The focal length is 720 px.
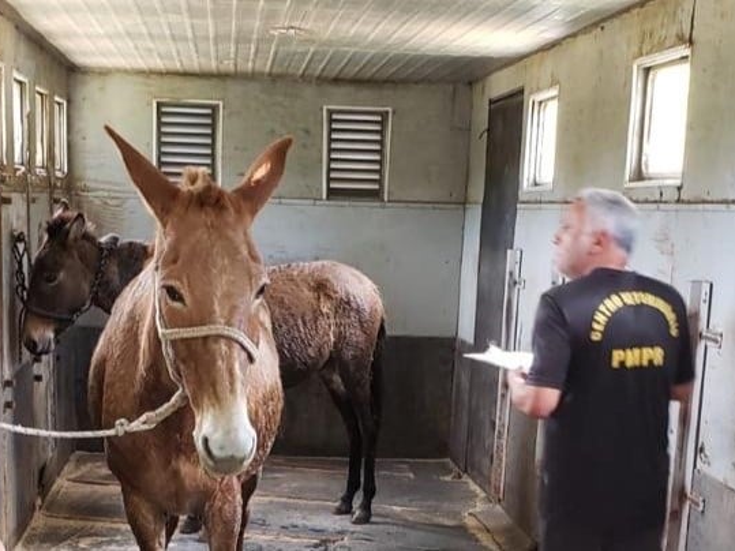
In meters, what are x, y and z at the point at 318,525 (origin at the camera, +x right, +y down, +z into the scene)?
(-0.28, 1.41, 4.08)

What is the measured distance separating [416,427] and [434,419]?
0.48 feet

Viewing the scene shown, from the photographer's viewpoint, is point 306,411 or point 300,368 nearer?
point 300,368

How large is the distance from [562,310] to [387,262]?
11.6ft

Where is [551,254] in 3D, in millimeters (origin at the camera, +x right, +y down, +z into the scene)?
(932, -107, 3754)

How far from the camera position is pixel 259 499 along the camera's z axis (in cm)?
435

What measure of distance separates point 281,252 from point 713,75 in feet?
11.0

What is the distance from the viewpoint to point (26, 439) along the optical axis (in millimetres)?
3648

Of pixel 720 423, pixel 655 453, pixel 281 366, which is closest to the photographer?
pixel 655 453

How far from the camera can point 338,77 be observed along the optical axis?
508cm

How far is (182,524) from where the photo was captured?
3883mm

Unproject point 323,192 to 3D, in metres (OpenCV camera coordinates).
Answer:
(-0.32, -0.60, 5.25)

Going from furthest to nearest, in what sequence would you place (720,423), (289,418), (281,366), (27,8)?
1. (289,418)
2. (281,366)
3. (27,8)
4. (720,423)

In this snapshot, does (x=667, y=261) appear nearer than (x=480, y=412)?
Yes

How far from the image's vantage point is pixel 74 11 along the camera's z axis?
3.24 meters

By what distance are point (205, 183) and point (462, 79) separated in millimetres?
3642

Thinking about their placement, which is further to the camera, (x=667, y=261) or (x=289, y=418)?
(x=289, y=418)

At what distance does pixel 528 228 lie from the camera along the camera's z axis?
4.10 meters

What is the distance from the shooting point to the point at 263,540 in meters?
3.80

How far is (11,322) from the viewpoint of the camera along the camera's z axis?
11.4 feet

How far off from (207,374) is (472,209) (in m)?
3.83

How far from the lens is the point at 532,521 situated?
12.7 feet

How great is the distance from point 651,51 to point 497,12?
2.18ft
